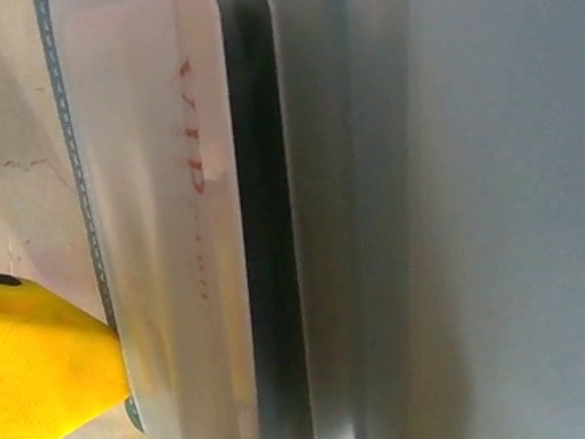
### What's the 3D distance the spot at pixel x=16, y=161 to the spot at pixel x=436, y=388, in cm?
12.7 cm.

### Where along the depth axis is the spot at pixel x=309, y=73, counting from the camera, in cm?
8.6 cm.

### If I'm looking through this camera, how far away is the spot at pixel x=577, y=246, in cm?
6.8 cm.

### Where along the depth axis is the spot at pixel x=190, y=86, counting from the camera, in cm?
7.8 cm.

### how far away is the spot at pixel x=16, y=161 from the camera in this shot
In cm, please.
16.3 cm.

